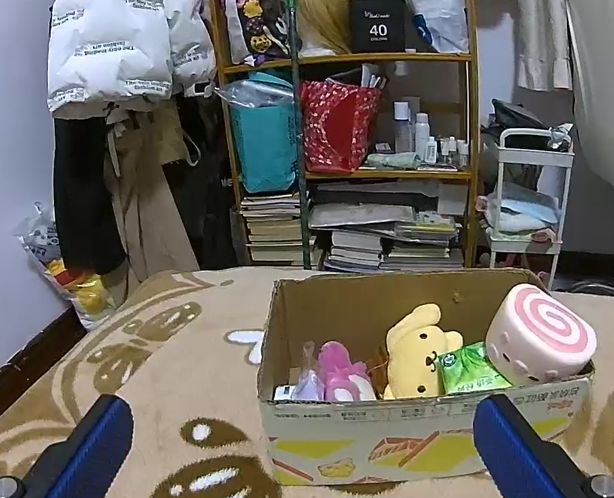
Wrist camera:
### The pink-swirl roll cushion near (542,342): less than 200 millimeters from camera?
No.

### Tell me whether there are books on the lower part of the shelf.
Yes, there are stacked books

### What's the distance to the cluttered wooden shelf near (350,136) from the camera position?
1084 millimeters.

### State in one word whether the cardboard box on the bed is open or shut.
Open

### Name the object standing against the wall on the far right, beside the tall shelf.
A white tiered rack

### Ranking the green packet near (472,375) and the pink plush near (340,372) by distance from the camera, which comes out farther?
The pink plush is further away.

